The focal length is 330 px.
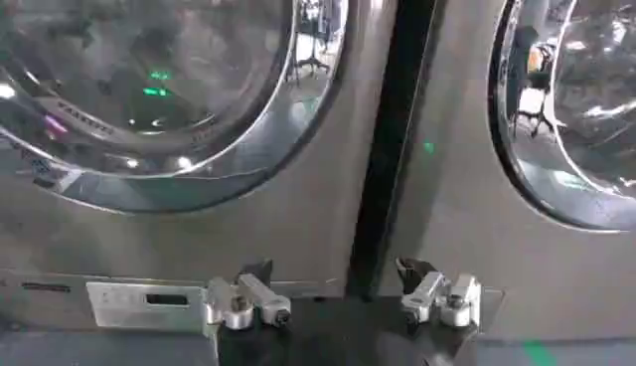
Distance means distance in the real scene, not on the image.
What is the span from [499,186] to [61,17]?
69.6 cm

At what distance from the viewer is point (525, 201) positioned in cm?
56.9

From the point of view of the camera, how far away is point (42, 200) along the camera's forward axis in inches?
20.90

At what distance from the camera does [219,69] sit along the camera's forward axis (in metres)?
0.46

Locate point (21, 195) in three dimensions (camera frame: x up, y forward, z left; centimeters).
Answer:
(-0.9, 52.5, 48.4)

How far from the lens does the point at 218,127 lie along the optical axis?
0.51 metres

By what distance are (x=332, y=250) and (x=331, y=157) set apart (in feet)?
0.62

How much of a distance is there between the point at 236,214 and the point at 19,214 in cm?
35.3

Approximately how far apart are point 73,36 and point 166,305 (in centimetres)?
48.2

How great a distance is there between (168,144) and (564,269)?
0.76 metres

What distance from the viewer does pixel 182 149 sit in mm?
509

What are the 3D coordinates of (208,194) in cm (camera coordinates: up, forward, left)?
(-0.8, 54.1, 18.7)

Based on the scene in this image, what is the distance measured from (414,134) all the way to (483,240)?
0.24 meters

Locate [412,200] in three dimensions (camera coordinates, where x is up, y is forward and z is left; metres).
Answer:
(-0.019, 0.563, -0.156)

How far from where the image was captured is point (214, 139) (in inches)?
20.05

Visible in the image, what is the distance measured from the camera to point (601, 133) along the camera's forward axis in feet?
1.73

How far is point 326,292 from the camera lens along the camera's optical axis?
2.201 feet

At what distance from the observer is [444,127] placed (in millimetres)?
506
